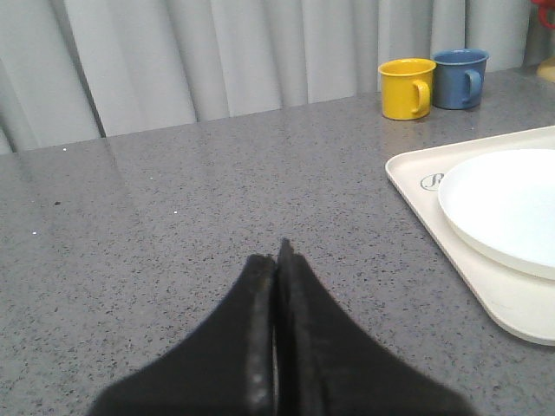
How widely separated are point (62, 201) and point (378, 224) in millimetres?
385

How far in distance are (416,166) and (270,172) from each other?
172 millimetres

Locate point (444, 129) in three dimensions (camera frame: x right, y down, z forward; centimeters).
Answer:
(21.9, -7.8, 56.4)

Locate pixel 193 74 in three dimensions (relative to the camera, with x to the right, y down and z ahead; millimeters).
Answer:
(-136, -184, 689)

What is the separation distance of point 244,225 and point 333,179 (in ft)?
0.403

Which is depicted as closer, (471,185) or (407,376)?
(407,376)

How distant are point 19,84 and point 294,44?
425mm

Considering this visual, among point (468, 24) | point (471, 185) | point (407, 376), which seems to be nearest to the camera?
point (407, 376)

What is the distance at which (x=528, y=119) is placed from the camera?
1.835 feet

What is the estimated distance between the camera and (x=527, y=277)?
31.8 cm

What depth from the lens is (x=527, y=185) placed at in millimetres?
416

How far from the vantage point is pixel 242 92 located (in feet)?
2.295

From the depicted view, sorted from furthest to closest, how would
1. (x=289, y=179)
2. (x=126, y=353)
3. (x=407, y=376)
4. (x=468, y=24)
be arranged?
(x=468, y=24) → (x=289, y=179) → (x=126, y=353) → (x=407, y=376)

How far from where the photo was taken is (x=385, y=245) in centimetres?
37.4

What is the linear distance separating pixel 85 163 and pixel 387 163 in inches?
16.95

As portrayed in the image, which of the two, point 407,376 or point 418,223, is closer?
point 407,376

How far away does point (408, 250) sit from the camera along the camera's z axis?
14.35 inches

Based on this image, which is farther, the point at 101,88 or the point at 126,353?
the point at 101,88

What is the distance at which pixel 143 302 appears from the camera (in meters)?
0.353

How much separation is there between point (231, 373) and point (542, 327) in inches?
11.27

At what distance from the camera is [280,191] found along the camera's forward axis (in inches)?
18.82

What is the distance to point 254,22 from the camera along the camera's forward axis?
0.648 meters

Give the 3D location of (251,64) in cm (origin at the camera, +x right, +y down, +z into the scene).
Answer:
(-4.2, -19.8, 67.9)
